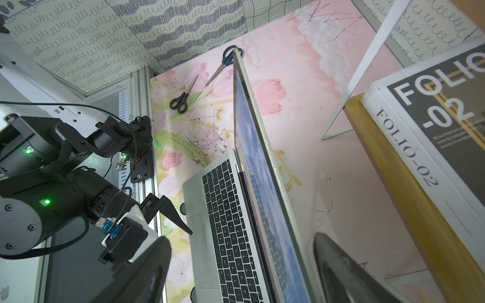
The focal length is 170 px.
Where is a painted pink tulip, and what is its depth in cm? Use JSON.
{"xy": [268, 90], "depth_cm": 49.5}
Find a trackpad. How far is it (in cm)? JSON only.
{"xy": [204, 265], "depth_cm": 33.3}
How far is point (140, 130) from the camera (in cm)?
54.5
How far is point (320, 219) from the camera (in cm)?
36.9
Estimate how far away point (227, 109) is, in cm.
50.8
